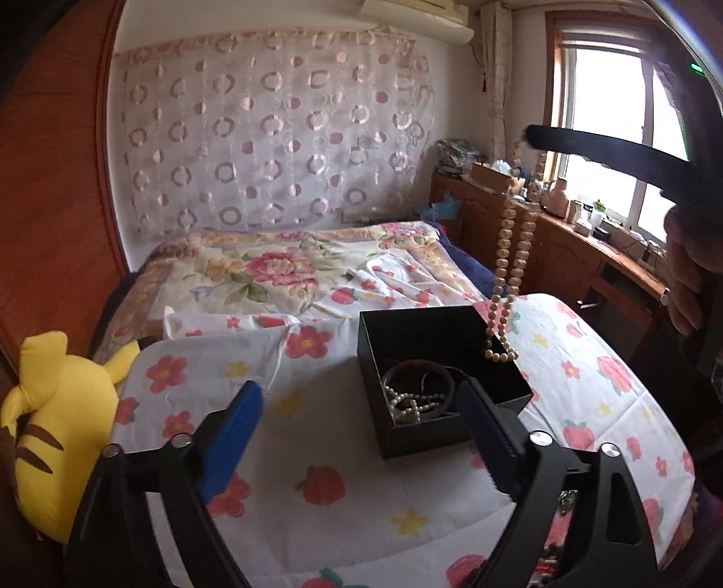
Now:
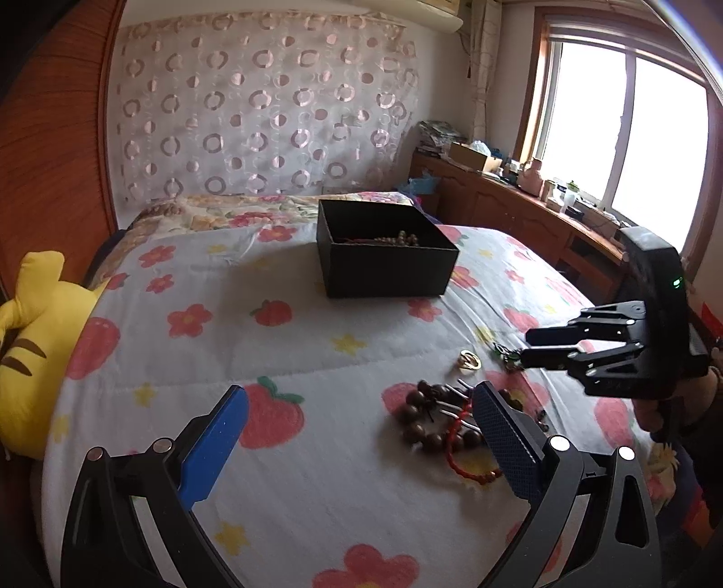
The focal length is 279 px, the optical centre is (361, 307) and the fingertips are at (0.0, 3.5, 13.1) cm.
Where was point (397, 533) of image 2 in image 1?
out of view
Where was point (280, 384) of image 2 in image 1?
[344, 576]
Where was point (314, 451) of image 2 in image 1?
out of view
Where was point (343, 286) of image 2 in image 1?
[399, 449]
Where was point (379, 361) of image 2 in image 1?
[443, 536]
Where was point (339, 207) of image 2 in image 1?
[382, 318]
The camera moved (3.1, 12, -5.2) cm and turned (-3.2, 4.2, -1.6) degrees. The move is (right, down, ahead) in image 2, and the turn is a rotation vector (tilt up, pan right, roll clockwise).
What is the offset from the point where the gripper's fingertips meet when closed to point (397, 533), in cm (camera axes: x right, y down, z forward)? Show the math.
In image 1: out of view, so can't triangulate
Estimated depth ≈ 11.3 cm
Right of the camera ≈ 2.0 cm
Down from the camera ≈ 12.2 cm
From the fingertips = (right, down, depth) - fingertips = (2.0, 12.2, 11.3) - (0.0, 3.5, 13.1) = (2.0, 8.7, -1.8) cm
Between the fingers? no
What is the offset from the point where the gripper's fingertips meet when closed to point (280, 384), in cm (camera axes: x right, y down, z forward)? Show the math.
In image 1: (344, 576)
Lens distortion: too large to triangulate
Estimated depth ≈ 18.1 cm
Right of the camera ≈ -5.6 cm
Down from the camera ≈ 5.3 cm
From the fingertips = (right, down, depth) - fingertips = (-5.6, 5.3, 18.1) - (0.0, 3.5, 13.1) = (-5.6, 1.8, 5.0) cm
Between the fingers? no
